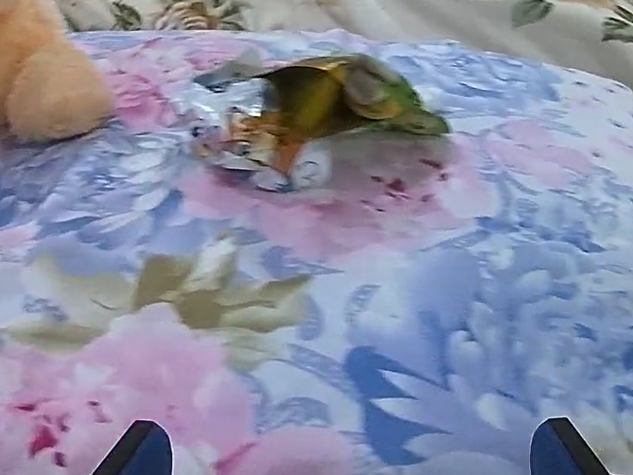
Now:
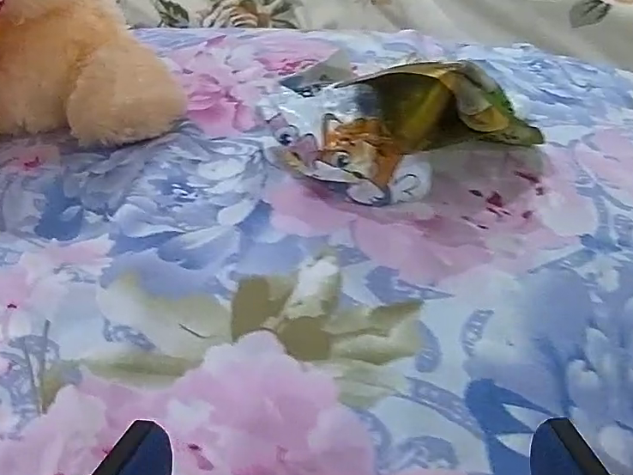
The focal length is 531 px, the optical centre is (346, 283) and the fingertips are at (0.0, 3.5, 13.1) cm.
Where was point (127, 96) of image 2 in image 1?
[56, 95]
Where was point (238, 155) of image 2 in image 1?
[159, 149]
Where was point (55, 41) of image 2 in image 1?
out of view
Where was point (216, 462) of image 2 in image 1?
[112, 416]
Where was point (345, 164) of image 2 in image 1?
[247, 153]
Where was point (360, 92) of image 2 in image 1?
[264, 86]
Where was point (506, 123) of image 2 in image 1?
[399, 111]
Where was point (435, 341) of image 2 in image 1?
[319, 312]
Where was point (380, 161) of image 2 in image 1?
[281, 150]
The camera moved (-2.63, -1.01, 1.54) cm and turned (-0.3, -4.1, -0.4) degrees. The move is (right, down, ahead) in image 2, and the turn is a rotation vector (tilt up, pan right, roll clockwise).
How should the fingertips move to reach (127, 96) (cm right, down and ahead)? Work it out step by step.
Same point in image 1: (56, 95)
Lens distortion: too large to triangulate
Depth by eye ≈ 23.3 cm
Right of the camera ≈ -10.7 cm
Down from the camera ≈ -9.1 cm
Offset = (right, down, depth) - fingertips = (-10.7, -9.1, 23.3) - (0.0, 3.5, 13.1) = (-10.7, -12.6, 10.2) cm
Between the fingers? no
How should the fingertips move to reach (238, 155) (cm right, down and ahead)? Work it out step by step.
Same point in image 1: (159, 149)
Lens distortion: too large to triangulate
Depth by eye ≈ 24.9 cm
Right of the camera ≈ -5.2 cm
Down from the camera ≈ -6.2 cm
Offset = (right, down, depth) - fingertips = (-5.2, -6.2, 24.9) - (0.0, 3.5, 13.1) = (-5.2, -9.7, 11.8) cm
Between the fingers? no
